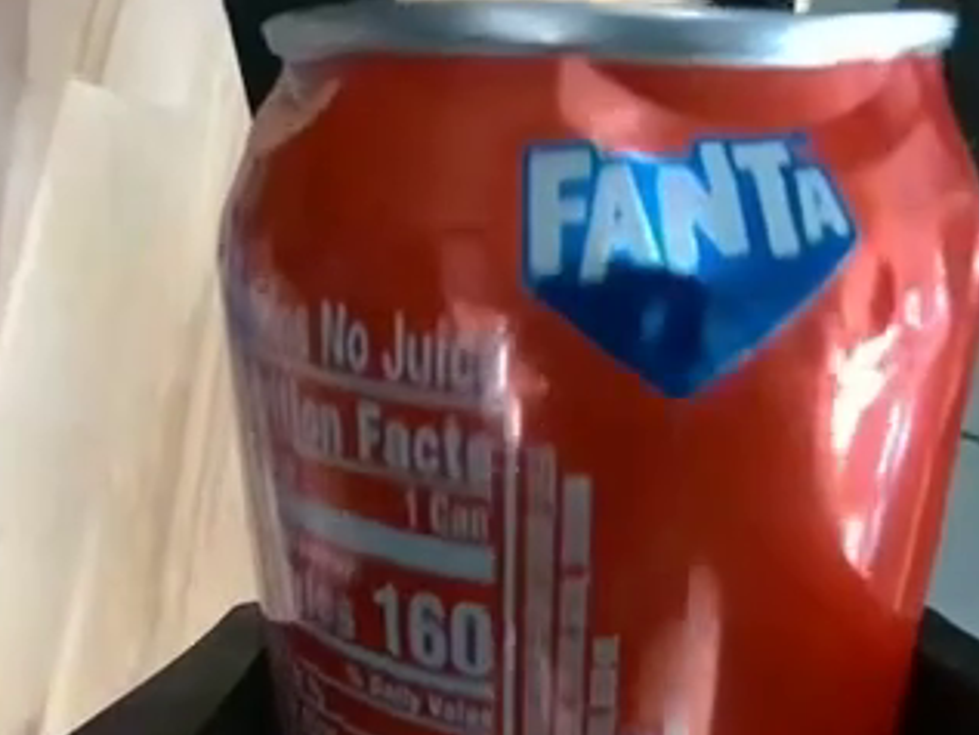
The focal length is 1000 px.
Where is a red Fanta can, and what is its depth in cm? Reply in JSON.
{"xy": [603, 233], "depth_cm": 6.2}
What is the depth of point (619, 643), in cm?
6.9
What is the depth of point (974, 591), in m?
1.78
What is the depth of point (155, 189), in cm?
39.5
